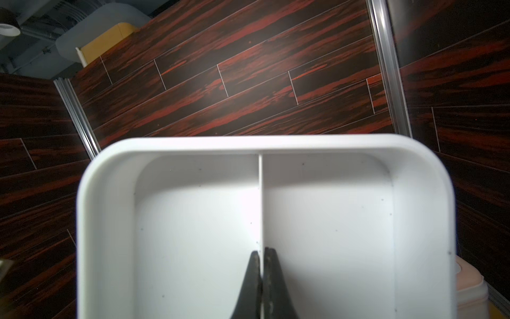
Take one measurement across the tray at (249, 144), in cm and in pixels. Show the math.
Actual size ≈ 16.5 cm
Edges: (76, 226), (455, 226)
Apparent size = 455 - 76 = 379 px
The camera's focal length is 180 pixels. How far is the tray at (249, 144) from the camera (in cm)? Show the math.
Depth = focal length · actual size / apparent size = 180 · 16.5 / 379 = 7.8 cm
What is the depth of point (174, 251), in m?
0.100
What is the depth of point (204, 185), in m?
0.100
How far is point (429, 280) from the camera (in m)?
0.087
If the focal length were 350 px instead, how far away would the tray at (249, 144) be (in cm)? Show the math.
Depth = focal length · actual size / apparent size = 350 · 16.5 / 379 = 15.2 cm
